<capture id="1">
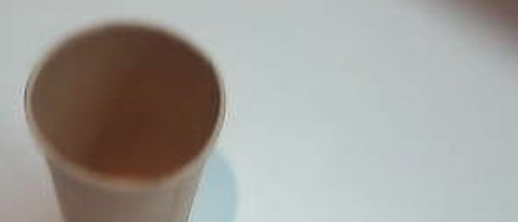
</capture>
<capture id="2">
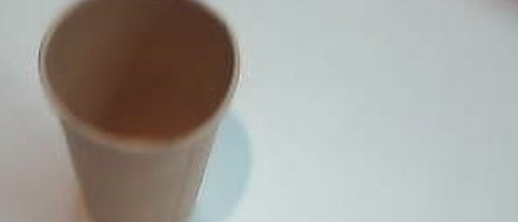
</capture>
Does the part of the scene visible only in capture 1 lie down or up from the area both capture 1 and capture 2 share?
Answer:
Up
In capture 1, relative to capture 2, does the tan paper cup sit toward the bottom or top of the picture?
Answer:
Bottom
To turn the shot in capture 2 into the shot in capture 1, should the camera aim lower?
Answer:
No
